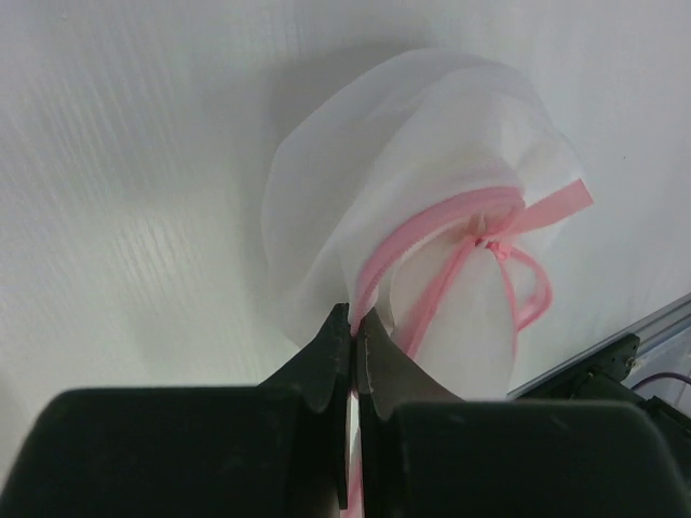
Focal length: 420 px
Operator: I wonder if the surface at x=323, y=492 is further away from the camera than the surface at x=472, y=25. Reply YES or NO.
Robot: NO
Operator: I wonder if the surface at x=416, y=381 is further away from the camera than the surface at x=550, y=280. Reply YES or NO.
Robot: NO
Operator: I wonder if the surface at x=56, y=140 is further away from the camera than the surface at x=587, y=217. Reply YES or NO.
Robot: NO
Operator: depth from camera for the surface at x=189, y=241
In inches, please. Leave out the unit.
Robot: 8.2
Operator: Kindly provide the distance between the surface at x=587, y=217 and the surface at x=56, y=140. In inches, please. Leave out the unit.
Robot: 15.0
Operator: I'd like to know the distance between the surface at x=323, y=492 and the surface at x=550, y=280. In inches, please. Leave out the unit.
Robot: 13.4
